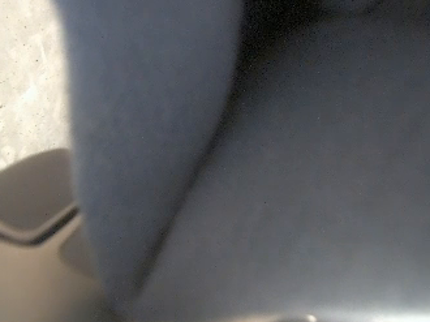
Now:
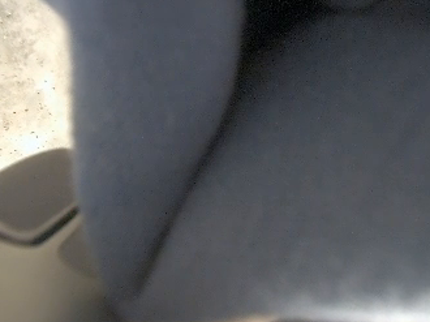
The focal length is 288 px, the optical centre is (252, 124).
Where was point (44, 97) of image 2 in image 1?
out of view
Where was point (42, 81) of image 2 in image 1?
out of view
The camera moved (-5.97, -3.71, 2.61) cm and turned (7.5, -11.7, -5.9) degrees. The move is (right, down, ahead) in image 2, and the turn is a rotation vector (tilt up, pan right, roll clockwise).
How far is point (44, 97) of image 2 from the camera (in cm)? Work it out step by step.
Same point in image 1: out of view, so can't triangulate
Estimated depth ≈ 45.2 cm
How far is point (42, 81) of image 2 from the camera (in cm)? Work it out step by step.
Same point in image 1: out of view, so can't triangulate
Estimated depth ≈ 43.9 cm
